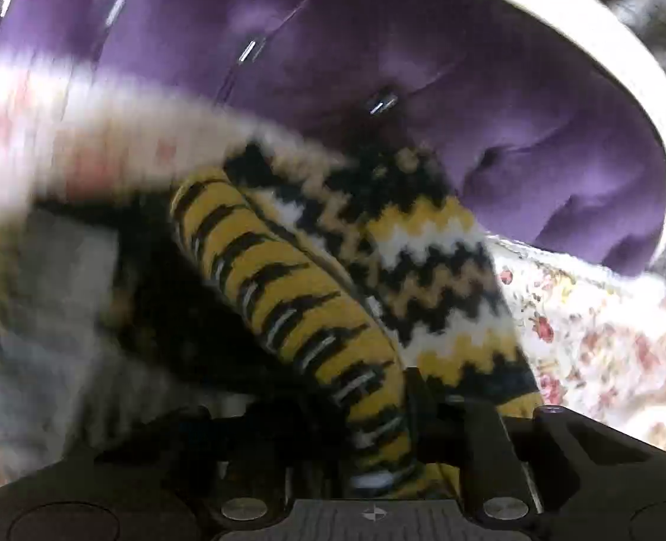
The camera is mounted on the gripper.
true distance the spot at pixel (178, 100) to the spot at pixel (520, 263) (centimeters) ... 26.8
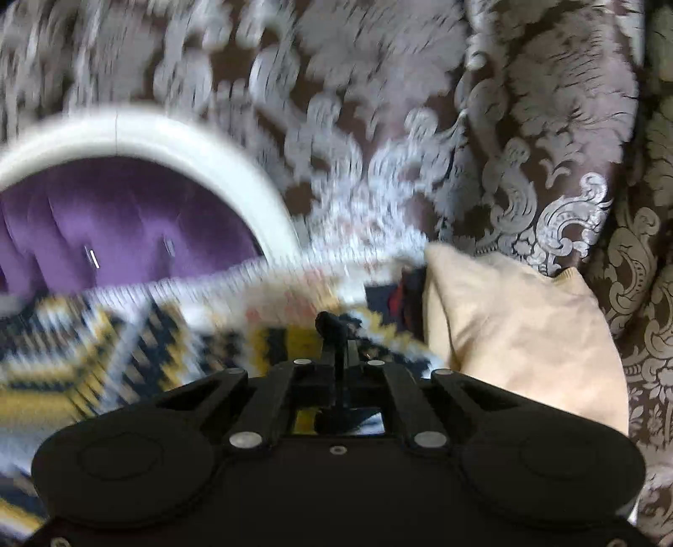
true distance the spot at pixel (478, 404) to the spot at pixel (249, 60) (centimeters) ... 32.9
